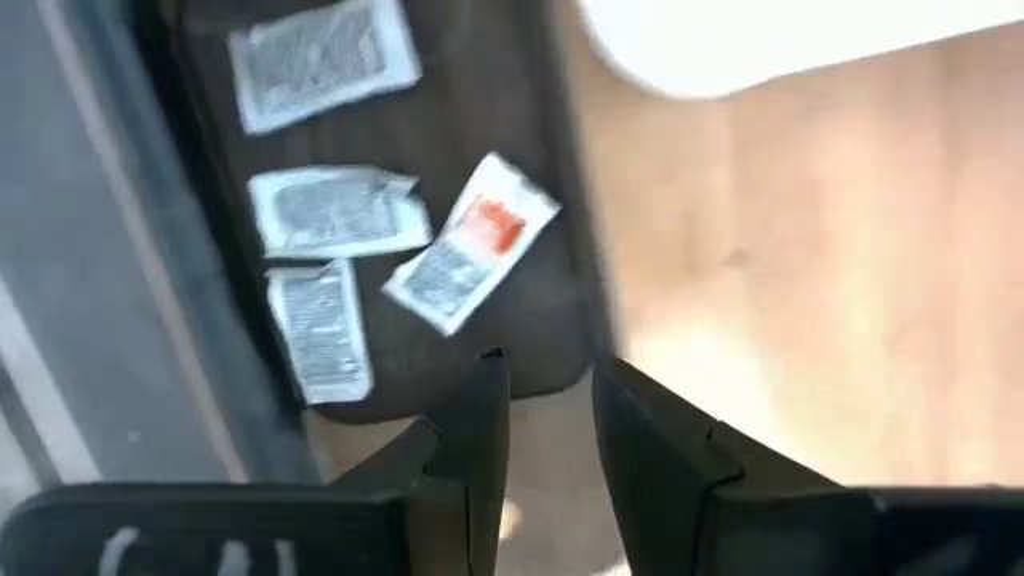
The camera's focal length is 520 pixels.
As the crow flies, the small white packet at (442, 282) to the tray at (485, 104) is 6.2 cm.
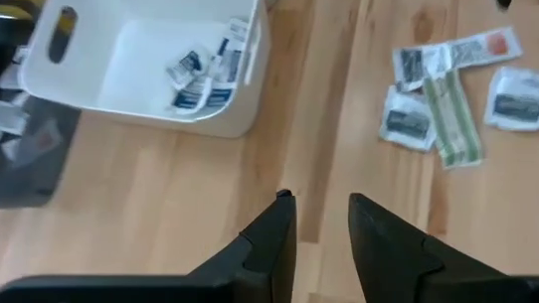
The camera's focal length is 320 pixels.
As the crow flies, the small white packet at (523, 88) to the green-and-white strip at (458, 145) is 7.7 cm.
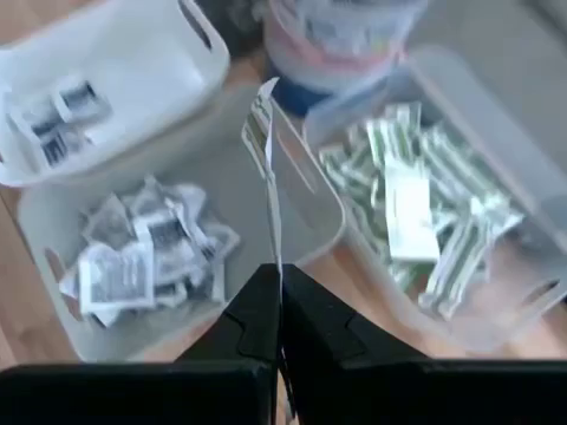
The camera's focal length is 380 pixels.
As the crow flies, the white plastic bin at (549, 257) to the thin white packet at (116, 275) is 32.9 cm.
